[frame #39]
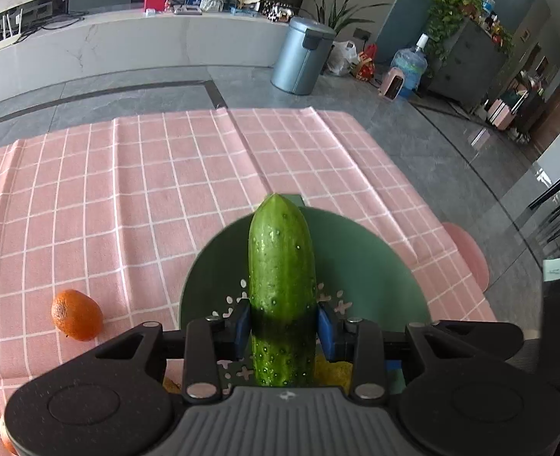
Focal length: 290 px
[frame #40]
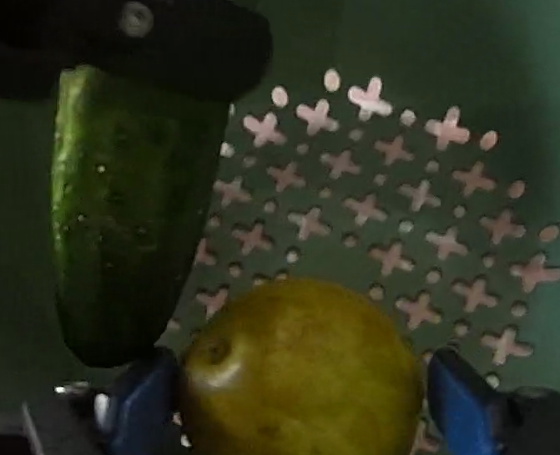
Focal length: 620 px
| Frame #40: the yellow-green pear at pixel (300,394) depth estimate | 12cm. |
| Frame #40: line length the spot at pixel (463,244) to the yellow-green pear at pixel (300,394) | 11cm. |
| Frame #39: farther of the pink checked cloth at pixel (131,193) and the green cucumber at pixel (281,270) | The pink checked cloth. |
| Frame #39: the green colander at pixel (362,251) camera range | 24cm. |
